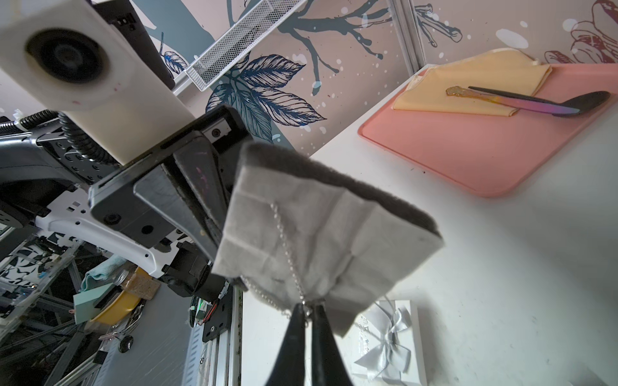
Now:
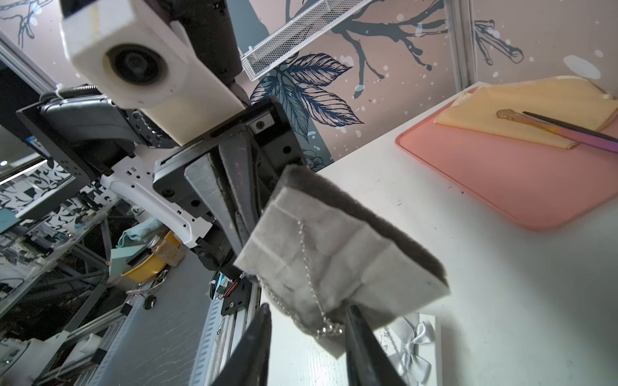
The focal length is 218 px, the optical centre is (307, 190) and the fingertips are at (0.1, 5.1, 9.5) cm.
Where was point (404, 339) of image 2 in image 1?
[382, 330]
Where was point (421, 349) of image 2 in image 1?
[400, 337]
